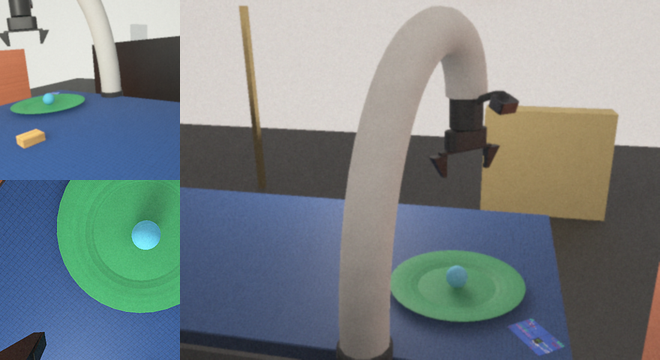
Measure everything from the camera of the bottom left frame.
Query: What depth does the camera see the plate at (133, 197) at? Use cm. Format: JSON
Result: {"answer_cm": 33.1}
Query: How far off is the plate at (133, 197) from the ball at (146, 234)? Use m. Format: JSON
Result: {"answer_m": 0.067}
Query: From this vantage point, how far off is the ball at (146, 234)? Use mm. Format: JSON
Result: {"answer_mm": 304}
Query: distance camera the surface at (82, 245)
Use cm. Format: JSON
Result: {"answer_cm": 35.5}
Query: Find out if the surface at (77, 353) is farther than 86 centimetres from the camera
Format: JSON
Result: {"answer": false}
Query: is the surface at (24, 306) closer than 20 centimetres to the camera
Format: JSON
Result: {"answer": false}
